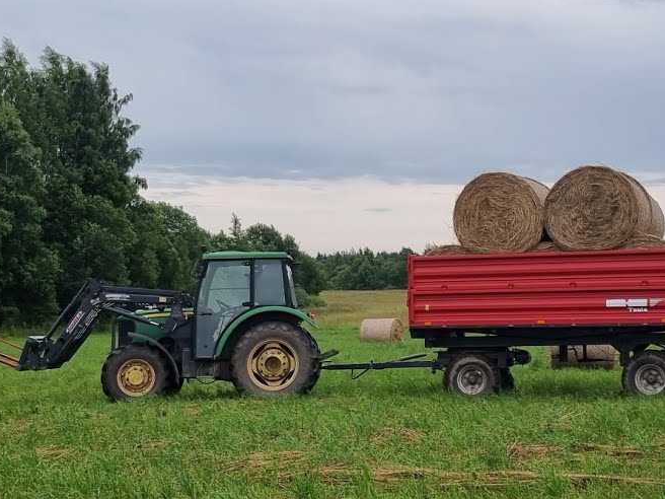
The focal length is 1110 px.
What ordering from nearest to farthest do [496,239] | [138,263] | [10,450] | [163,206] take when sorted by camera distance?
[10,450] → [496,239] → [138,263] → [163,206]

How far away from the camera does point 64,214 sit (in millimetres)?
45527

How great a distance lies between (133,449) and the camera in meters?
9.16

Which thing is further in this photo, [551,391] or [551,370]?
[551,370]

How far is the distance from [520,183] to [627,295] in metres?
1.83

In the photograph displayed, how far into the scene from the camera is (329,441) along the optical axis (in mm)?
9299

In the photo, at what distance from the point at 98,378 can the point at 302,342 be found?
18.8ft

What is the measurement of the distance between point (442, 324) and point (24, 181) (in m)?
30.6

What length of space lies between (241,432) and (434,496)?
340 cm

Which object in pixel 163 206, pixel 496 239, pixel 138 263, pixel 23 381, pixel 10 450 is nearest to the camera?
pixel 10 450

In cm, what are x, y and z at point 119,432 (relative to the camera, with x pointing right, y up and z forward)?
(-198, -170, 1031)

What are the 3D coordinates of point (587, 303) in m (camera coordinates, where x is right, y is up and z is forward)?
(3.03, -0.64, 13.21)

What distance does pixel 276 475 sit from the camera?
7832 millimetres

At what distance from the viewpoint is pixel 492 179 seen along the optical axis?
13396mm

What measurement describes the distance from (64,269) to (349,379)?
1150 inches

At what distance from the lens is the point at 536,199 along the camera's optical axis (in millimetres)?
13347

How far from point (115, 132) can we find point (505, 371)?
124 ft

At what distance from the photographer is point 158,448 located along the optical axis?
925cm

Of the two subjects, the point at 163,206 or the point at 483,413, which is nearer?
the point at 483,413

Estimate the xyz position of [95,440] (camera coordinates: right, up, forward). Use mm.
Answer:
(-2079, -1678, 9768)

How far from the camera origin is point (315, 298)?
72.6 m

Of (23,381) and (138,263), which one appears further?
(138,263)

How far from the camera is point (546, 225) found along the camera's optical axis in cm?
1345
